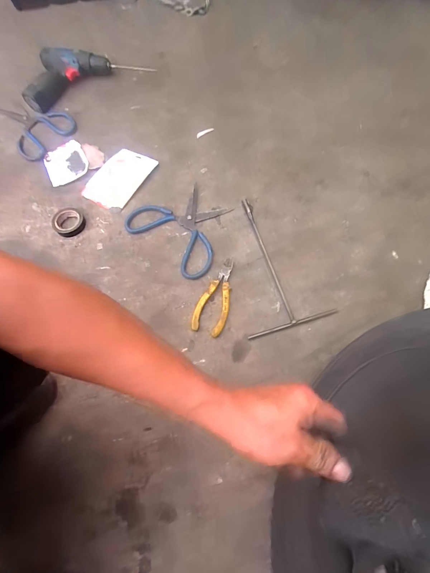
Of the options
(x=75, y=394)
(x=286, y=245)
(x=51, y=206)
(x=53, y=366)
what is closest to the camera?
(x=53, y=366)

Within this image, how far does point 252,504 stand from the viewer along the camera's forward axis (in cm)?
42.6

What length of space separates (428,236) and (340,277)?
22.2cm

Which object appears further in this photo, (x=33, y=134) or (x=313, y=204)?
(x=33, y=134)

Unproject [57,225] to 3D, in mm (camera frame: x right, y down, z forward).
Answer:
(-330, -128, 584)

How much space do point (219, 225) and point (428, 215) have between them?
17.98 inches

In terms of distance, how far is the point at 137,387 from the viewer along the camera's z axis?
223mm

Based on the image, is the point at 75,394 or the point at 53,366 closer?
the point at 53,366

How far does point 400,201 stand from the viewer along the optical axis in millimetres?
616

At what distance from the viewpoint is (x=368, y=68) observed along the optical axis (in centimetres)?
76.7

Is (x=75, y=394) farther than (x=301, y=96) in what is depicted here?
No

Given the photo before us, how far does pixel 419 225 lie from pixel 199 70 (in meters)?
0.655

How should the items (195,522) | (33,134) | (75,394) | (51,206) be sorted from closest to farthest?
(195,522) < (75,394) < (51,206) < (33,134)

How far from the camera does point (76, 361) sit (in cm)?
20.9

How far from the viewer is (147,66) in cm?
76.5

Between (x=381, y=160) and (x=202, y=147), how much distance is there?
41.6 centimetres

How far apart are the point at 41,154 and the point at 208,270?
52.9 centimetres

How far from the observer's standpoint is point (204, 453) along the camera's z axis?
1.491 ft

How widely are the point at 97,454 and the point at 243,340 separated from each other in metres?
0.307

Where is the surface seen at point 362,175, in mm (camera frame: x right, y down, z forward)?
(330, -249, 624)

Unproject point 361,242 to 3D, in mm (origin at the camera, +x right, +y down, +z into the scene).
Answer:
(301, -91, 575)

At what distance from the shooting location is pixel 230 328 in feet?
1.695

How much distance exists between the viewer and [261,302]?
53.1cm
